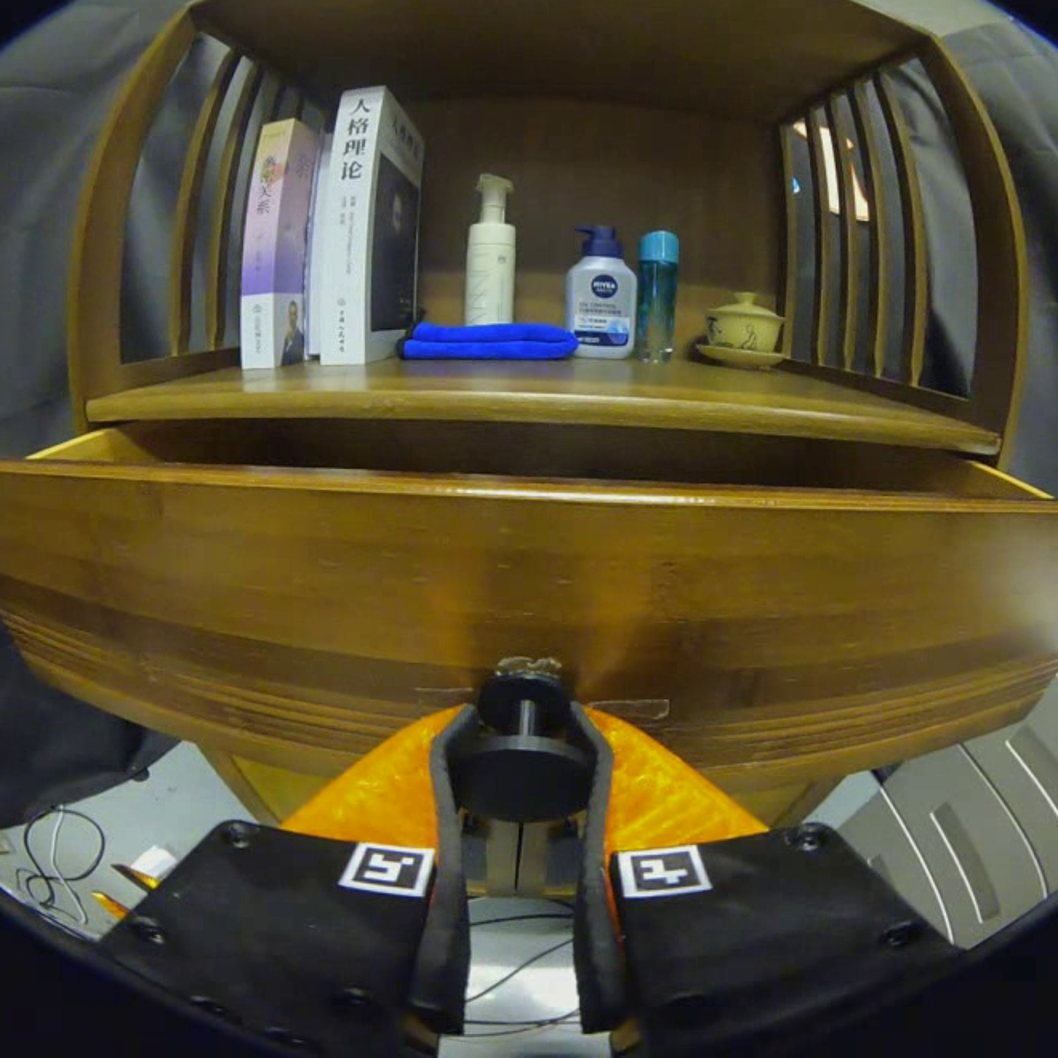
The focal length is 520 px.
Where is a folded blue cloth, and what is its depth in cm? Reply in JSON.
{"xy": [487, 341], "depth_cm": 38.8}
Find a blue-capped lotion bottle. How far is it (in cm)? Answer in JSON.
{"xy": [601, 296], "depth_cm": 41.5}
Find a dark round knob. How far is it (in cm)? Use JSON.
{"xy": [525, 762], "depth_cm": 9.7}
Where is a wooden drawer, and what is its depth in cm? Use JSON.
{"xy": [540, 578], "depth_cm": 12.2}
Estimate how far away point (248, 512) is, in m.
0.12
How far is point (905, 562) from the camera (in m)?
0.12
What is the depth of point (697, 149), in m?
0.44
